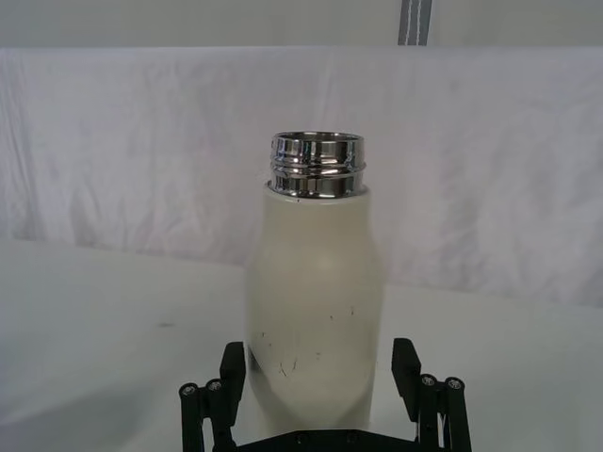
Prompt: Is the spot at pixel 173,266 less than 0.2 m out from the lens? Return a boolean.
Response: False

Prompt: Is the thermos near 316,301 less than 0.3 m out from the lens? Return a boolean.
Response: True

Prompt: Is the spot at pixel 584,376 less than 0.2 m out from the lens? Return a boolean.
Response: False

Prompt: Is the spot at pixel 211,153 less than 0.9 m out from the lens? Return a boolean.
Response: True

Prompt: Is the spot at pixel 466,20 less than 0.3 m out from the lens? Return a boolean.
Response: False

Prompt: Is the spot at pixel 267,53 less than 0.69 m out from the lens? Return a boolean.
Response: True

